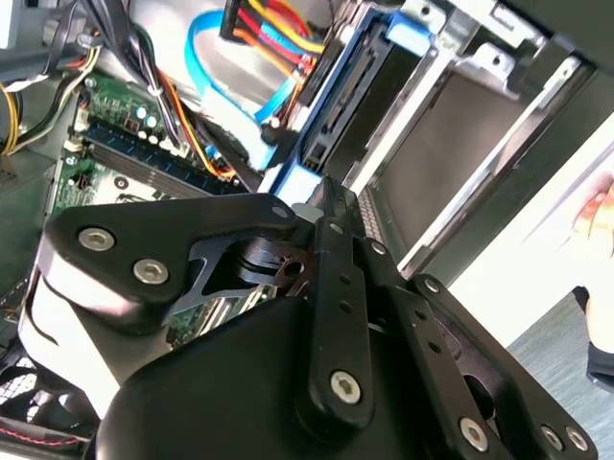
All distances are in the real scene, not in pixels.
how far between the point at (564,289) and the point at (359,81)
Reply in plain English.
Roughly 38.5 cm in a straight line.
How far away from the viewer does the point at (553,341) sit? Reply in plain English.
162.3 cm from the camera.
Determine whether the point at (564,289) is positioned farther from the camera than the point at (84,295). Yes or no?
yes
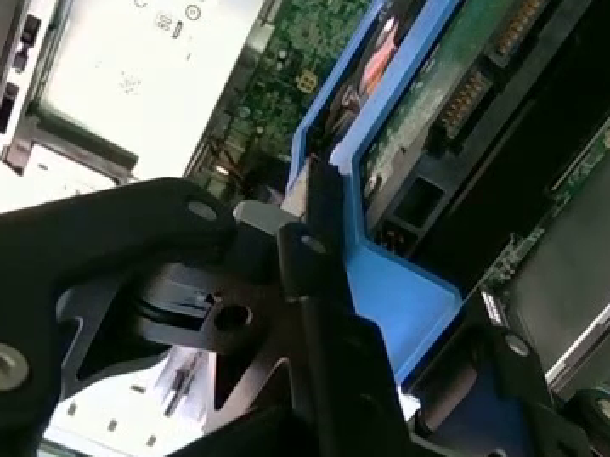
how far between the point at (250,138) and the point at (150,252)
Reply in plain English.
Roughly 39.1 cm in a straight line.
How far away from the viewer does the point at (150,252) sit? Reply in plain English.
9.6 cm from the camera.
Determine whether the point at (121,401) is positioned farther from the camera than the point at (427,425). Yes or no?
yes
